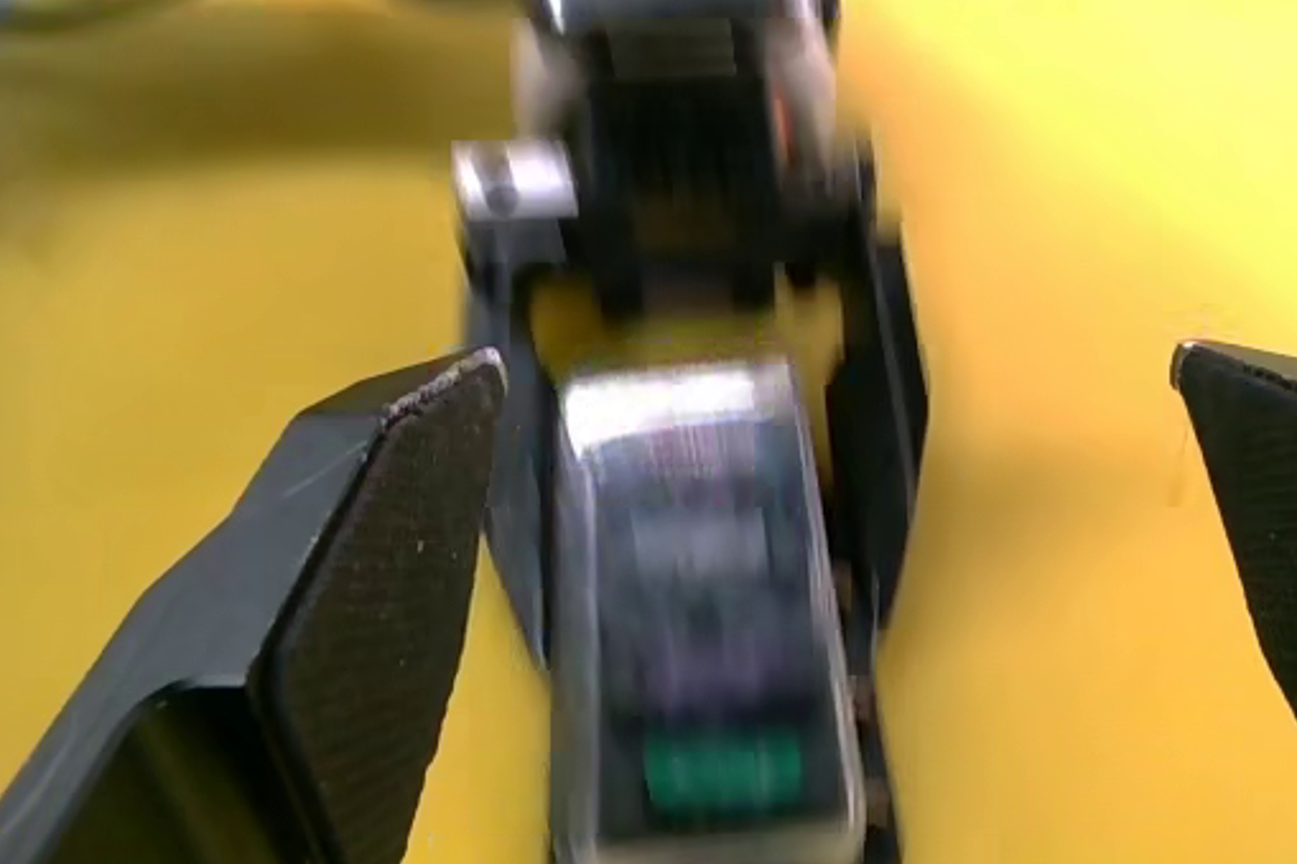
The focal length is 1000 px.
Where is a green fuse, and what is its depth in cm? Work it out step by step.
Position in the image: (712, 773)
Opposite edges: (646, 776), (801, 773)
Size in the image = sqrt((801 - 646)^2 + (776 - 773)^2) = 155 px
Physical size ≈ 2.0 cm
Depth = focal length * physical size / size in the image = 1000 * 2.0 / 155 = 12.9 cm
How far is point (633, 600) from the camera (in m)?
0.134
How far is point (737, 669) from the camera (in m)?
0.130
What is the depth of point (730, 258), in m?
0.187
